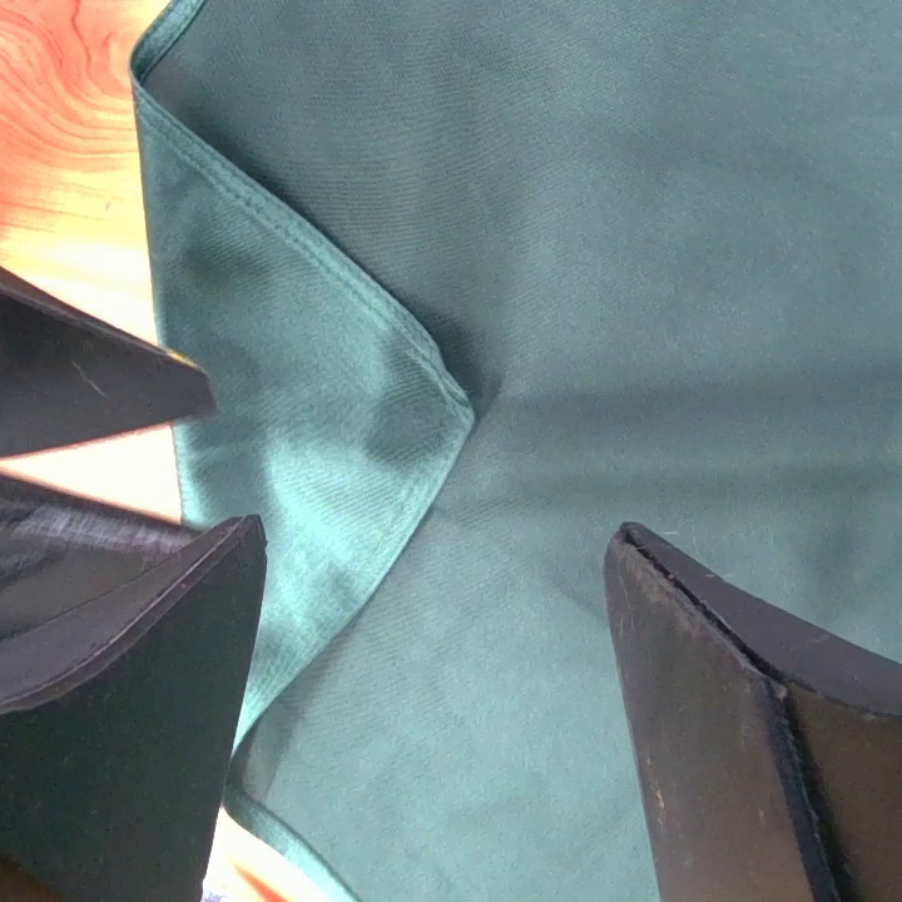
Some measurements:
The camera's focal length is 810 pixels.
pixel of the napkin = [809, 282]
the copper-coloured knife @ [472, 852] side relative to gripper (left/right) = no copper-coloured knife in this image
